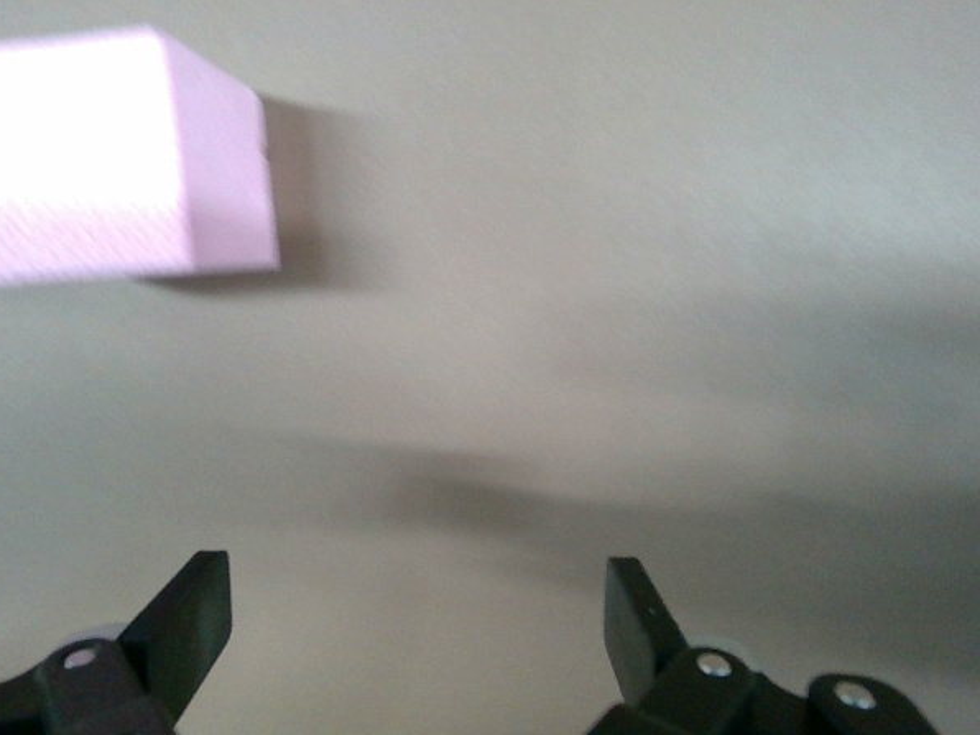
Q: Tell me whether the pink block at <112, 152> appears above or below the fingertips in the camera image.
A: Above.
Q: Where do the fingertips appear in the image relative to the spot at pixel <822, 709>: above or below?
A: Above.
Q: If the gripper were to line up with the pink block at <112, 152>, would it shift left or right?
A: Left.
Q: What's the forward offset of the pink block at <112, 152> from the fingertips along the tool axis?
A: 0.9 centimeters.
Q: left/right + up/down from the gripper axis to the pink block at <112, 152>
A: Left 7.9 centimeters, then up 11.2 centimeters.
